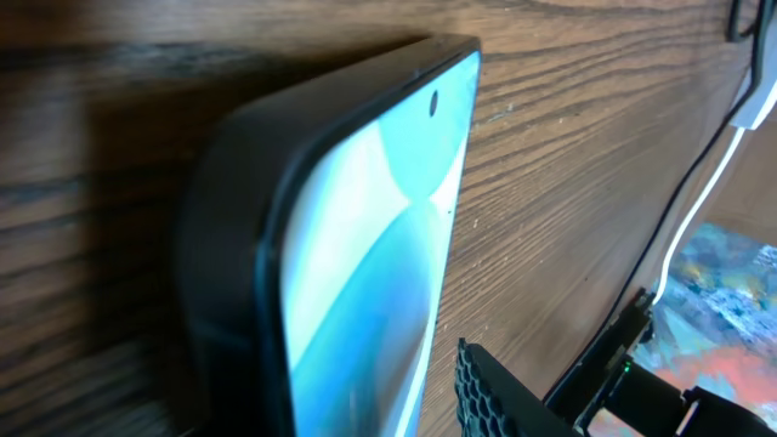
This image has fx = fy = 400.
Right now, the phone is 59 millimeters from the gripper tips.
